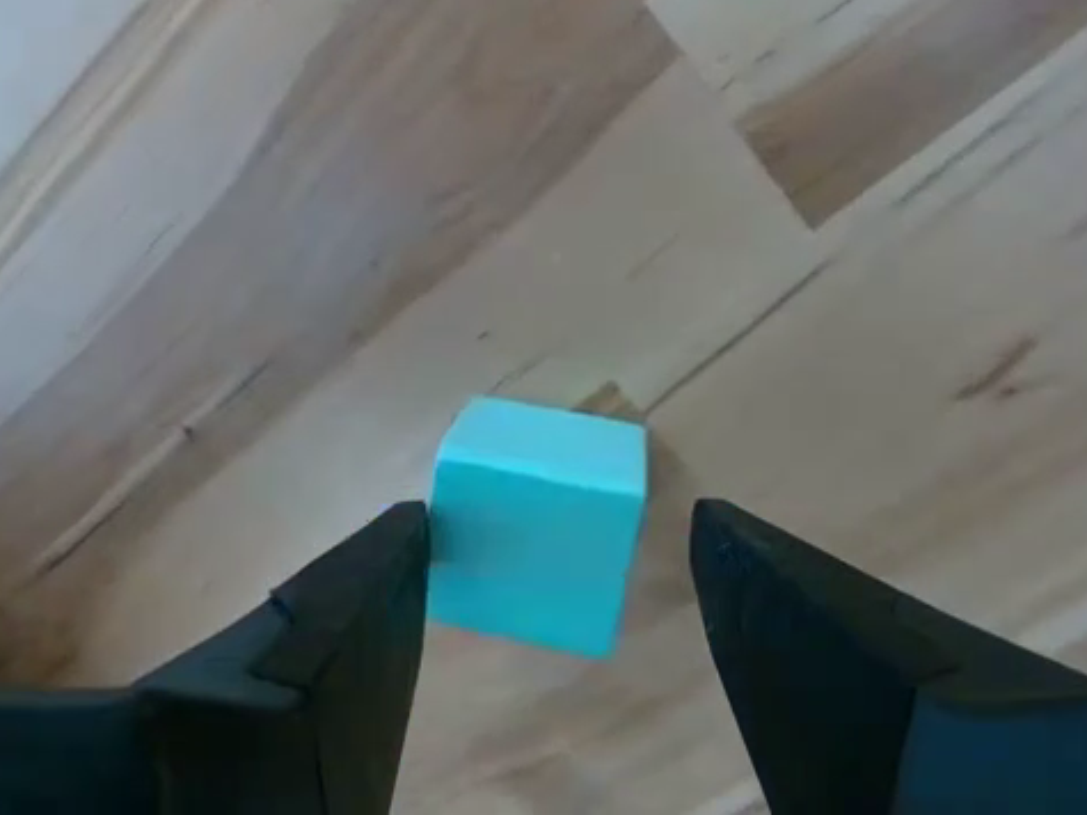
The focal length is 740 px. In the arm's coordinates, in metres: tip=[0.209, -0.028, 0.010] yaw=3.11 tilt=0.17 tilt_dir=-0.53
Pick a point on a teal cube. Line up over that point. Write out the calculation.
Teal cube: at (538, 525)
Going straight down, the gripper lands at: (570, 539)
Gap right in the picture ≈ -0.005 m
Gap up in the picture ≈ 0.003 m
Picture right, in the arm's axes = (cos(yaw), sin(yaw)) = (cos(3.11), sin(3.11)) = (-1.000, 0.032)
Picture up, in the arm's axes = (-sin(yaw), cos(yaw)) = (-0.032, -1.000)
Move = gap right · picture right + gap up · picture up = -0.005 · (-1.000, 0.032) + 0.003 · (-0.032, -1.000) = (0.005, -0.003) m
Target = tip + move = (0.209, -0.028) + (0.005, -0.003) = (0.214, -0.031) m
Distance to move = √(0.005² + (-0.003)²) = 0.006 m
Lined up before the move (within 0.02 m)? 0.006 < 0.02, so yes
